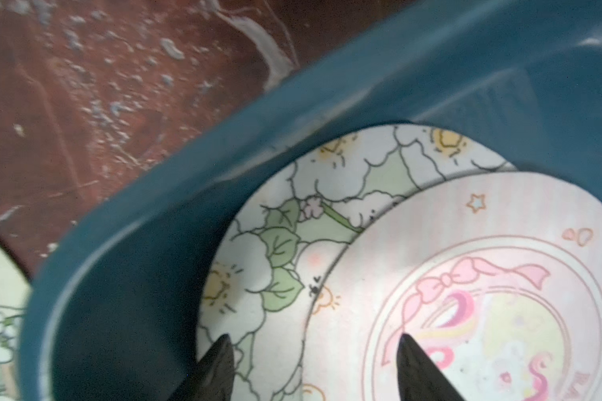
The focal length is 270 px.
- Q: lateral offset of the pink bow coaster @ [496, 291] from the end effector's fingertips.
a. left 8 cm
b. right 8 cm
- b
- Which ways, and how much each, should the gripper shift so its fingertips land on the green floral coaster @ [281, 228]?
a. left 1 cm, down 2 cm and forward 3 cm
b. left 1 cm, up 2 cm and forward 3 cm
- b
- Would moving the gripper 5 cm in its pointing direction leave it still before the pink bow coaster @ [496, 291]?
a. No
b. Yes
- a
